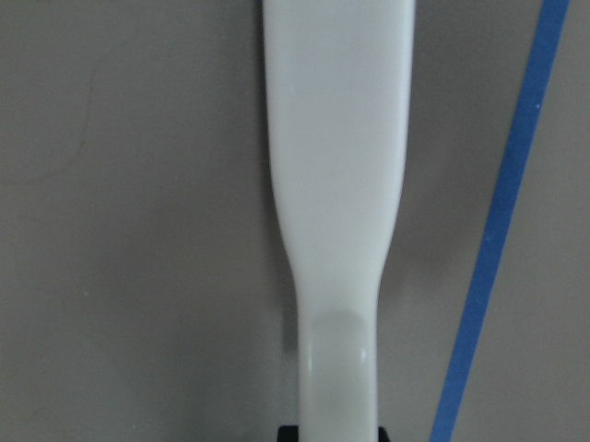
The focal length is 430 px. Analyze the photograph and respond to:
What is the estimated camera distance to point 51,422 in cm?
19.9

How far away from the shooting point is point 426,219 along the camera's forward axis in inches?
7.08

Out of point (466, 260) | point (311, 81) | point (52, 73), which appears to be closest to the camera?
point (311, 81)

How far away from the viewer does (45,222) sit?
17.6cm

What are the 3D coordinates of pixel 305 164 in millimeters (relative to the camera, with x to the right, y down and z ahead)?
(3, -18, 140)

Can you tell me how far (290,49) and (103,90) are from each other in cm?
7.7

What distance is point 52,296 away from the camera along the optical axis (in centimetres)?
18.4

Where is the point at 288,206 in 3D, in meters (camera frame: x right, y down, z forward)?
(-0.003, -0.004, 0.143)

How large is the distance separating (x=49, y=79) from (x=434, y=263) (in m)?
0.172

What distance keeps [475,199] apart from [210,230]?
111 mm

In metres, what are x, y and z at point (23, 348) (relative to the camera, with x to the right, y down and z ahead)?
(-0.122, 0.058, 0.190)

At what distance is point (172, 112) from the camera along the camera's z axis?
16.6 centimetres

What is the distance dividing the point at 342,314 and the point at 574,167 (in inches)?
4.64

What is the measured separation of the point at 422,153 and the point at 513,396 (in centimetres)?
12.7

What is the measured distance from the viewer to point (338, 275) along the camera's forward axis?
14.3cm

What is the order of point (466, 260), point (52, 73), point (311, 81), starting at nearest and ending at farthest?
point (311, 81) → point (52, 73) → point (466, 260)

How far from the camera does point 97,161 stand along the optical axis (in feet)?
0.558

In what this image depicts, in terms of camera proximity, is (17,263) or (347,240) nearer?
(347,240)

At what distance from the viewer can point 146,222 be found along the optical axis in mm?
177

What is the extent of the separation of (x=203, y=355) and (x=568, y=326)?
0.548 ft

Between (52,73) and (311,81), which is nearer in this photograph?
(311,81)

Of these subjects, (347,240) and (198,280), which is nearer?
(347,240)

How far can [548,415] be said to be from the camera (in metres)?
0.206
